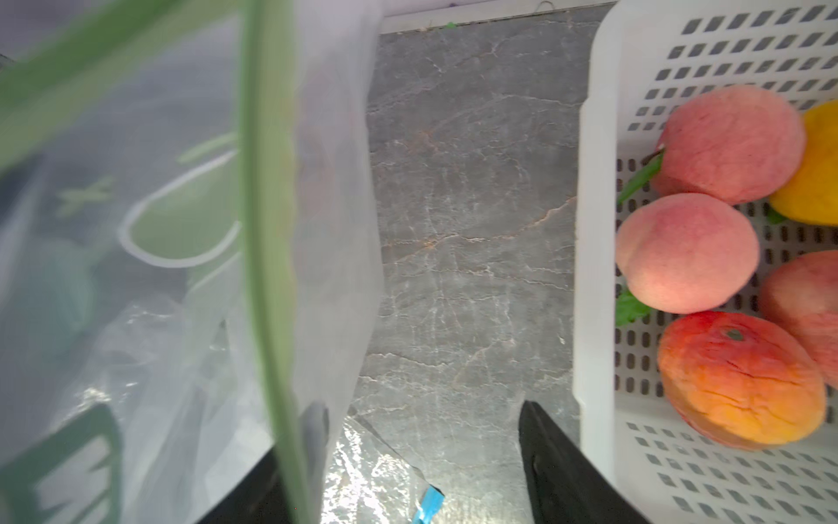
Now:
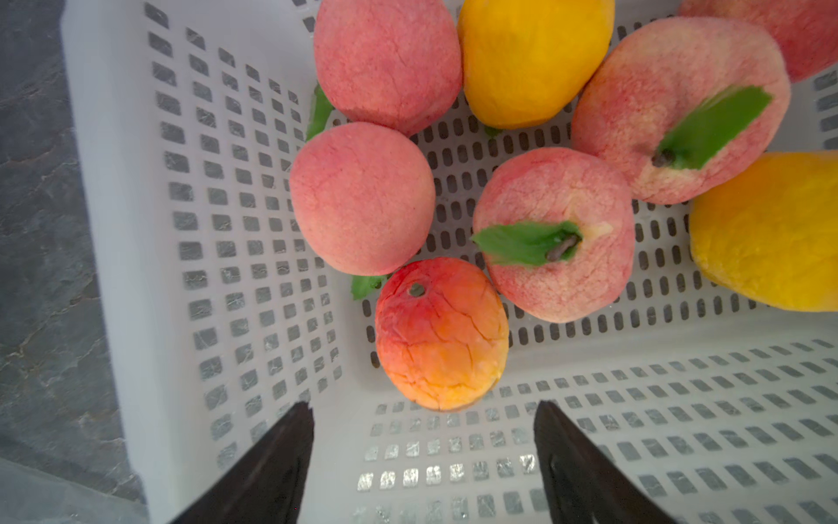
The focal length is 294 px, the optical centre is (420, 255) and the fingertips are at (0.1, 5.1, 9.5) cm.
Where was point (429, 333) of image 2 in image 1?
[780, 373]
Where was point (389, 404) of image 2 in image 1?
[638, 425]
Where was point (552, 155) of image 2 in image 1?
out of view
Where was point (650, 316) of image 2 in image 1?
out of view
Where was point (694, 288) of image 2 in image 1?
out of view
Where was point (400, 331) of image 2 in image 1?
[740, 364]
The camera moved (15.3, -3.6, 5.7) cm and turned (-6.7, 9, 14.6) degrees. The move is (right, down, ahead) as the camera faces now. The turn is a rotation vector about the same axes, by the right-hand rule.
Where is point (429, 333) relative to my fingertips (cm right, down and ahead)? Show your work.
In image 1: (780, 373)
Lens distortion: small
Without the rotation = (780, 373) rotated by (6.7, -9, -14.6) degrees = (688, 248)
Shift in x = 688 - 429 = 259 px
Pixels from centre = 688 - 420 = 268 px
Depth = (focal length × move right - pixels from centre × move ahead) / shift = (294 × 15.3 - 268 × 5.7) / 259 = (4498.2 - 1527.6) / 259 = 2970.6 / 259 = 11.5 cm
Right of the camera ≈ 0.4 cm
Down from the camera ≈ 2.9 cm
From the fingertips = (right, down, depth) - fingertips = (0.4, 2.9, 11.5) - (0.1, 5.1, 9.5) = (0.3, -2.2, 2.0) cm
Between the fingers? no
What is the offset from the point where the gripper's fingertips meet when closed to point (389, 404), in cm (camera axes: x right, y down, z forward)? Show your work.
In image 1: (638, 425)
Lens distortion: small
Without the rotation = (638, 425) rotated by (6.7, -9, -14.6) degrees = (592, 323)
Shift in x = 592 - 389 = 203 px
Pixels from centre = 592 - 420 = 172 px
Depth = (focal length × move right - pixels from centre × move ahead) / shift = (294 × 15.3 - 172 × 5.7) / 203 = (4498.2 - 980.4) / 203 = 3517.8 / 203 = 17.3 cm
Right of the camera ≈ -1.9 cm
Down from the camera ≈ 8.2 cm
From the fingertips = (right, down, depth) - fingertips = (-1.9, 8.2, 17.3) - (0.1, 5.1, 9.5) = (-2.0, 3.1, 7.8) cm
Between the fingers? no
